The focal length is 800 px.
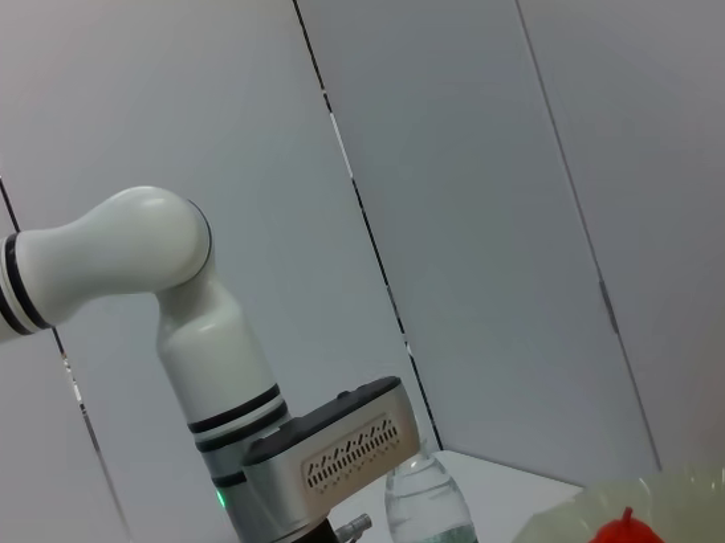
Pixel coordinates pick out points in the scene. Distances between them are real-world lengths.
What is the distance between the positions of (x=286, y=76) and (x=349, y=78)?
98mm

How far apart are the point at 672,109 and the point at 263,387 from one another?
0.35 metres

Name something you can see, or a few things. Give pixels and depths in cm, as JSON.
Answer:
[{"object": "bottle", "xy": [428, 538], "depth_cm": 57.6}]

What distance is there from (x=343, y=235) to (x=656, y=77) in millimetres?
528

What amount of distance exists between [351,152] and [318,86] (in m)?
0.10

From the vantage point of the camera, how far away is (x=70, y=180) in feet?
3.00

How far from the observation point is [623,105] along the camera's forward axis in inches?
24.02

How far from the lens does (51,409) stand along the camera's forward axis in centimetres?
89.1

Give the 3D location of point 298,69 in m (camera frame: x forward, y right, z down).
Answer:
(1.035, -0.082, -0.260)

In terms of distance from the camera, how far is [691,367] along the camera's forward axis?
2.091 feet

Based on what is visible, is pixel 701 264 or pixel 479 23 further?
pixel 479 23

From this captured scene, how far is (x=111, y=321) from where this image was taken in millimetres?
921

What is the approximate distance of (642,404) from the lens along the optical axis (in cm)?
70.1

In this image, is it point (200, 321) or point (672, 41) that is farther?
point (672, 41)

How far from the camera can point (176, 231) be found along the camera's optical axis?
447 mm

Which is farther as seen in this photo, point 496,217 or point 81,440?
point 81,440

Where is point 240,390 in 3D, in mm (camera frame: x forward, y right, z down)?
(463, -70, 69)

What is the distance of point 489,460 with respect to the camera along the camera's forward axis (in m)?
0.98
